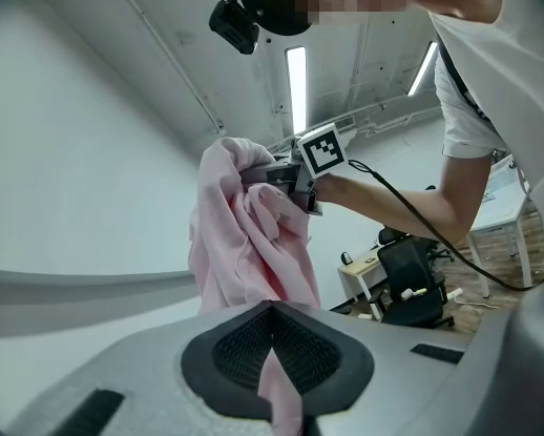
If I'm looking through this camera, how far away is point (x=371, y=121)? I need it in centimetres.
270.0 centimetres
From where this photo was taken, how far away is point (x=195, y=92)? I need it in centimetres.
121.2 centimetres
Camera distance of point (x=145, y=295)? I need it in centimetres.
62.0 centimetres
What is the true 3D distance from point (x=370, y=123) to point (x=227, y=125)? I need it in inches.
107.2 inches
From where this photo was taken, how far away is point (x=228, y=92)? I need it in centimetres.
162.8 centimetres
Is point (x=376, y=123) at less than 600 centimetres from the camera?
yes
